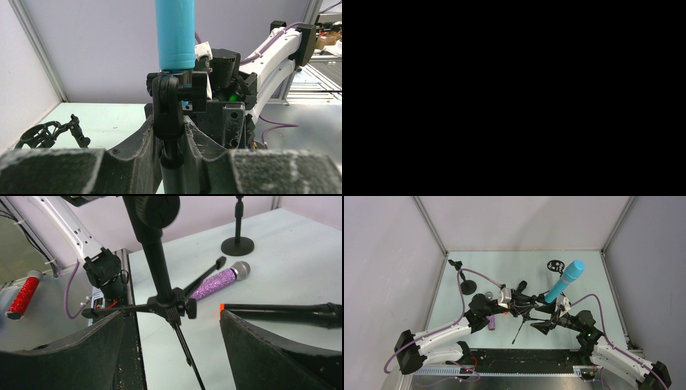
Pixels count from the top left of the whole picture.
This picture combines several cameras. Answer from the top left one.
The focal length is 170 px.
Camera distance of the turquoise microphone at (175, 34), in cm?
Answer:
Approximately 12.9 cm
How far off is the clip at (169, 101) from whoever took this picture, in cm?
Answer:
Approximately 10.5 cm
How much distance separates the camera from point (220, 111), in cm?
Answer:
Approximately 21.6 cm
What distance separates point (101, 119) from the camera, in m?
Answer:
Approximately 0.705 m
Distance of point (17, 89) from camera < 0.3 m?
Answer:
No
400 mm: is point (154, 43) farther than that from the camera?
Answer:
Yes
